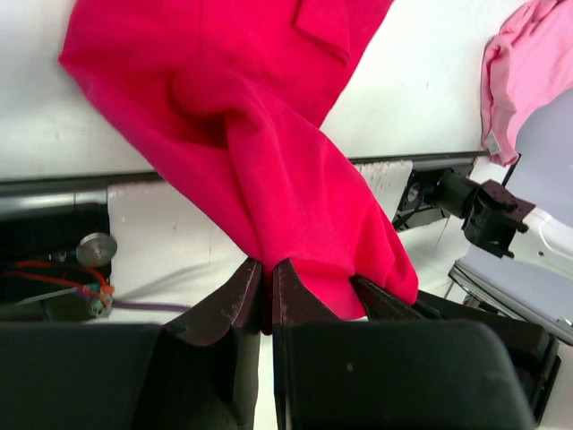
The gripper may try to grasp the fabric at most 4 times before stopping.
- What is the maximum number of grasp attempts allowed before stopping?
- 4 attempts
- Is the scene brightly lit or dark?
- The scene is brightly lit.
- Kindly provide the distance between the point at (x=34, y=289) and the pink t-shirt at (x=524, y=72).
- ~26.9 inches
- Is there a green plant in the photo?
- No, there isn't.
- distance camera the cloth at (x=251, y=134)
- ~6.7 inches
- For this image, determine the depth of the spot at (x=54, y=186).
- ~9.3 inches
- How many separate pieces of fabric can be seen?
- Two separate pieces of fabric can be seen.
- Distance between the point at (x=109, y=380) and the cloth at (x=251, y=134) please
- ~5.9 inches
